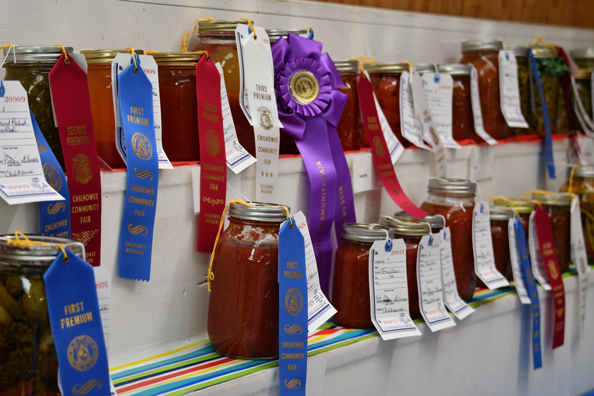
(1) Range to the blue prize ribbon at x=137, y=173?
Solution: 85 cm
(2) Estimate the distance between the camera and the red prize ribbon at x=78, y=152.
Solution: 81 cm
(3) Which of the two, the glass canning jar at x=246, y=284 or the surface at x=507, y=25, is further from the camera?
Solution: the surface at x=507, y=25
(4) Of the surface at x=95, y=331 and the surface at x=170, y=108, is the latter farther from the camera? Write 1 for yes and 0 for no.
Solution: 1
(5) How far back from the lens is the white prize ribbon at x=262, y=114?
Solution: 96 cm
(6) Find the real distance, not the image one, between the red prize ribbon at x=78, y=152 and the glass canning jar at x=246, y=284.
Solution: 21 cm
